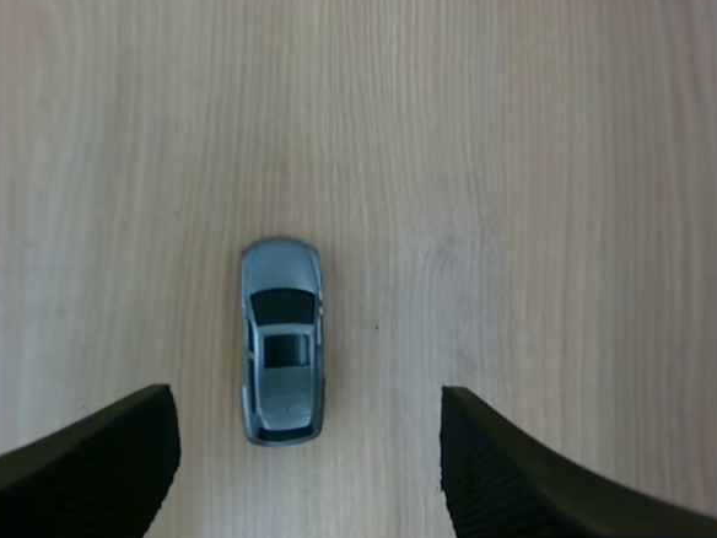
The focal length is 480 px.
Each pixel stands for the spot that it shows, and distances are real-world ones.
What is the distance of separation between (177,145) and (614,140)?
0.171 metres

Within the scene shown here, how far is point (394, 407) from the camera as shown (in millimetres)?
172

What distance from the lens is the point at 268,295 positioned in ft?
0.485

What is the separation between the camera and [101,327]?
157 millimetres

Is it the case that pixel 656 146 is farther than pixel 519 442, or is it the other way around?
pixel 656 146

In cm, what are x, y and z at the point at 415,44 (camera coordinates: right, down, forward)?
(2.2, -8.5, 18.1)

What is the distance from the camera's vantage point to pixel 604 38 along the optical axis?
0.643ft

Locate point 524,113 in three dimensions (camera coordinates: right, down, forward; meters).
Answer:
(0.066, -0.062, 0.188)

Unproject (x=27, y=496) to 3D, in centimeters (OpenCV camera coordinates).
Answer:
(-4.6, 3.2, 6.6)

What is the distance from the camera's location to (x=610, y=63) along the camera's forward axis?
196 millimetres

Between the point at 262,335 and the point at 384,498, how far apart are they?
0.255ft

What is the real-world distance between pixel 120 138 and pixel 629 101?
19.8 centimetres

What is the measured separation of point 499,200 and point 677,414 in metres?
0.116

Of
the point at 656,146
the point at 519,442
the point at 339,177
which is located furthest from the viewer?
the point at 656,146

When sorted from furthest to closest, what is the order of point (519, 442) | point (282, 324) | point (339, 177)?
point (339, 177) > point (282, 324) > point (519, 442)

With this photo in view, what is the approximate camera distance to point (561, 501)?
0.062 metres

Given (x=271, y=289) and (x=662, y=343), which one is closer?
(x=271, y=289)

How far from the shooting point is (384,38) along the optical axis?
17.9 centimetres

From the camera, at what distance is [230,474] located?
161mm

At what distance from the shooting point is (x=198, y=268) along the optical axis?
6.42 inches

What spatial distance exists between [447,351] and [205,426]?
0.090 meters

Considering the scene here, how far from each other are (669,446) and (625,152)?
0.122m
